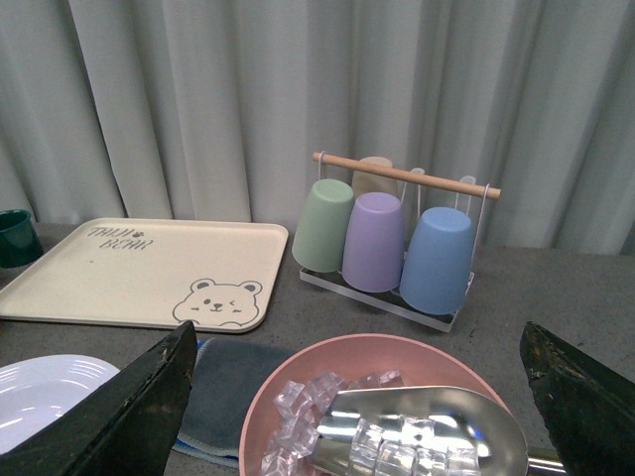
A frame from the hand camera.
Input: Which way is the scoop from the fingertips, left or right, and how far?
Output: 10.2cm right
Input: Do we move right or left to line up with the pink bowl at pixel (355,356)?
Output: right
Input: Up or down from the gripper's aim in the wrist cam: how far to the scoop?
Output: 18.3cm down
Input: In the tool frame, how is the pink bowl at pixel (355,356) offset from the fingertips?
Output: 2.6cm right, 20.3cm down, 18.6cm forward
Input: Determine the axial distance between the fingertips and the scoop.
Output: 10.5cm
